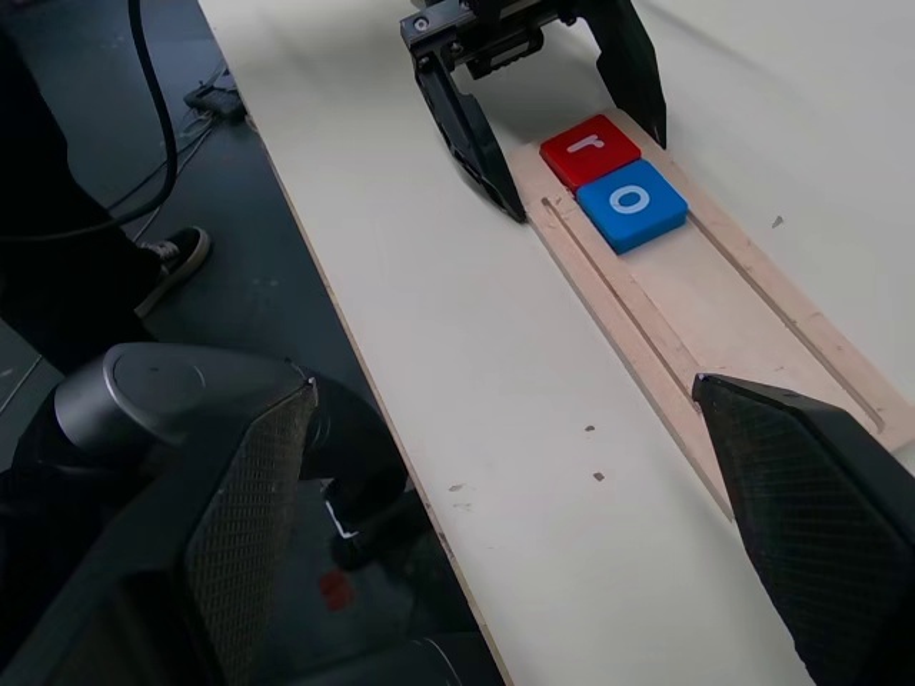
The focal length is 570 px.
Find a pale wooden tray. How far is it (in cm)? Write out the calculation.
Pixel: (691, 303)
Edge pixels: (623, 356), (769, 259)
Apparent span = sqrt((769 - 623)**2 + (356 - 259)**2) = 175 px
Physical span ~ 6.3 cm
Depth = focal length * physical span / apparent span = 570 * 6.3 / 175 = 20.5 cm
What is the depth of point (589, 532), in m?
0.169
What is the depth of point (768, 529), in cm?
8.0
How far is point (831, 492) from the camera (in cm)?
6.7
